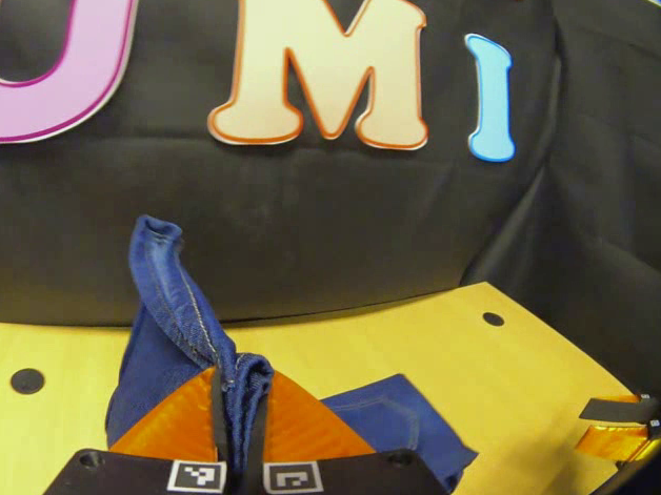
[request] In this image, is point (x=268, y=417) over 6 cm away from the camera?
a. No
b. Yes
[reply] b. Yes
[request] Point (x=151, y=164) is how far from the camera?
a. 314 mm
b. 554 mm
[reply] a. 314 mm
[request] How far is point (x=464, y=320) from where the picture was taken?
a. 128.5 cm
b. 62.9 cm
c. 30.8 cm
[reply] b. 62.9 cm
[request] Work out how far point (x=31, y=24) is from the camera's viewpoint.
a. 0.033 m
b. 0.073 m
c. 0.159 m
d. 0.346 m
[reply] c. 0.159 m
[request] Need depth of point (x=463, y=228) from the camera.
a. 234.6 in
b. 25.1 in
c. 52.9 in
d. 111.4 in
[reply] b. 25.1 in
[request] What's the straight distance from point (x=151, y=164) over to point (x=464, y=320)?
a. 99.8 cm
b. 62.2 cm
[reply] b. 62.2 cm
